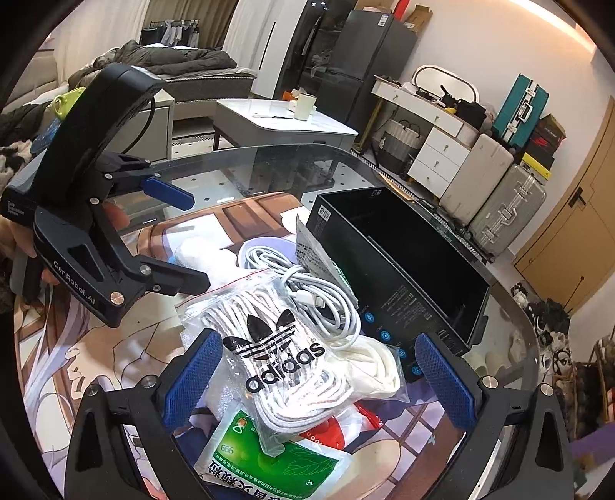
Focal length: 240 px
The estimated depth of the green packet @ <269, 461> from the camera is 3.9 in.
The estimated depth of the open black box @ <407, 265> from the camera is 10.8 in.
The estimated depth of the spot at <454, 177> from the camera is 57.2 in.
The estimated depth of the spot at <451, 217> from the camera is 62.6 in.
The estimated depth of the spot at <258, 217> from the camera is 10.5 in.
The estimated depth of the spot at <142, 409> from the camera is 1.8 in.
